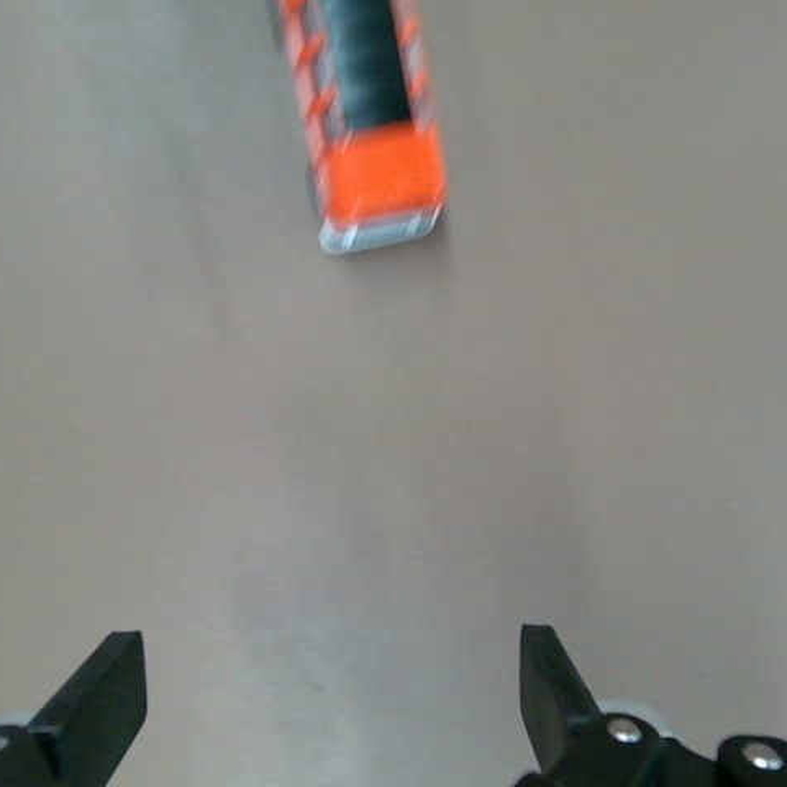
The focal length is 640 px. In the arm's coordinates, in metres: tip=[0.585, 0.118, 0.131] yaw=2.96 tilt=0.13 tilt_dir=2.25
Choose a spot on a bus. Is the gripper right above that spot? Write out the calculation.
Bus: pixel (363, 117)
Spot straight below the gripper: (323, 483)
Error right in the image ≈ 0.018 m
Error up in the image ≈ 0.152 m
Image right, in the arm's axes = (cos(yaw), sin(yaw)) = (cos(2.96), sin(2.96)) = (-0.984, 0.181)
Image up, in the arm's axes = (-sin(yaw), cos(yaw)) = (-0.181, -0.984)
Move = error right · image right + error up · image up = 0.018 · (-0.984, 0.181) + 0.152 · (-0.181, -0.984) = (-0.045, -0.146) m
Target = tip + move = (0.585, 0.118) + (-0.045, -0.146) = (0.540, -0.028) m
Distance to move = √((-0.045)² + (-0.146)²) = 0.153 m
Lined up (within 0.02 m)? 0.153 ≥ 0.02, so no
